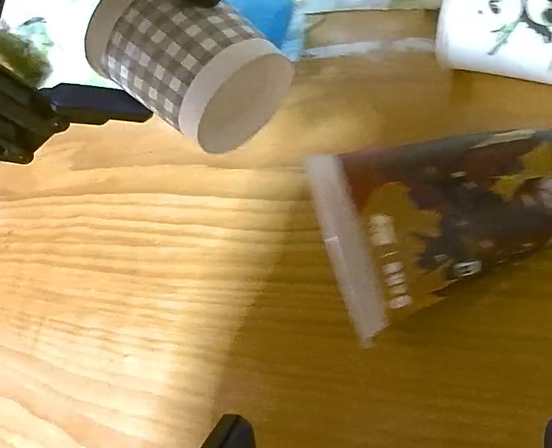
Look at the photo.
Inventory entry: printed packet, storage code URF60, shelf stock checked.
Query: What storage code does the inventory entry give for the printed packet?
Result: URF60
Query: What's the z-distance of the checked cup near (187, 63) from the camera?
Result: Somewhere near 6.7 inches.
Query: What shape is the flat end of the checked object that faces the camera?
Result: The flat end is round.
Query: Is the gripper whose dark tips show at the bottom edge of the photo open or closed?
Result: It looks open
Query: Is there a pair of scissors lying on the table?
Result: No, there are no scissors in view.
